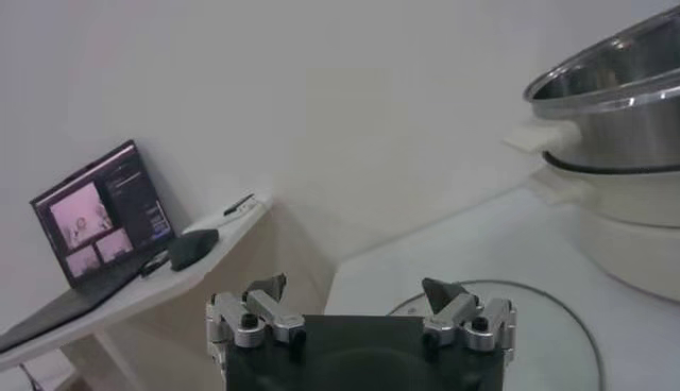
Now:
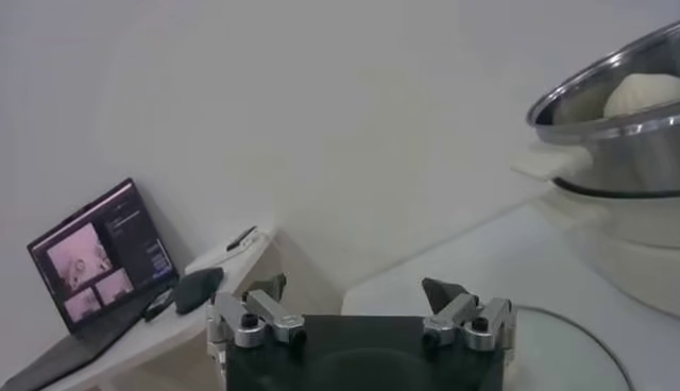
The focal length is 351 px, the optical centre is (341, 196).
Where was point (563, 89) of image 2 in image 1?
[564, 68]
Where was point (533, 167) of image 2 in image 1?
[524, 140]
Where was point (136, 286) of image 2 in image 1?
[135, 246]
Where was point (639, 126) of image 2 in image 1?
[631, 100]
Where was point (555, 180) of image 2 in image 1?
[545, 155]
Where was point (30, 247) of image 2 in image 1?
[33, 202]
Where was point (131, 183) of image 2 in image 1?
[132, 145]
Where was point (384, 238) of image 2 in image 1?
[379, 212]
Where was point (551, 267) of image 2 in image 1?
[539, 246]
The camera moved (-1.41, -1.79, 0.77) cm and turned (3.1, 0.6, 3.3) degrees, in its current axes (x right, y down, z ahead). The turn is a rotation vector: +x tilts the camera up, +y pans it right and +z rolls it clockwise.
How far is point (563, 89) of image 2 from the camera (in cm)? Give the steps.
Same point in image 1: (564, 68)
Lens distortion: small
With the camera's turn undone = (564, 68) rotated by (-3.1, -0.6, -3.3) degrees = (548, 78)
Parallax in x = 548 - 563 = -15 px
Pixels from centre = 548 - 341 = 207 px
Depth = (focal length · move right - pixels from centre · move ahead) / parallax = (351 · (-1.41) - 207 · 0.77) / (-15) = (-494.91 - 159.39) / (-15) = -654.3 / (-15) = 43.6 cm
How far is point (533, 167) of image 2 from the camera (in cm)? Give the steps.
Same point in image 1: (524, 140)
Lens distortion: small
With the camera's turn undone = (524, 140) rotated by (-3.1, -0.6, -3.3) degrees = (515, 149)
Parallax in x = 515 - 533 = -18 px
Pixels from centre = 515 - 341 = 174 px
Depth = (focal length · move right - pixels from centre · move ahead) / parallax = (351 · (-1.41) - 174 · 0.77) / (-18) = (-494.91 - 133.98) / (-18) = -628.89 / (-18) = 34.9 cm
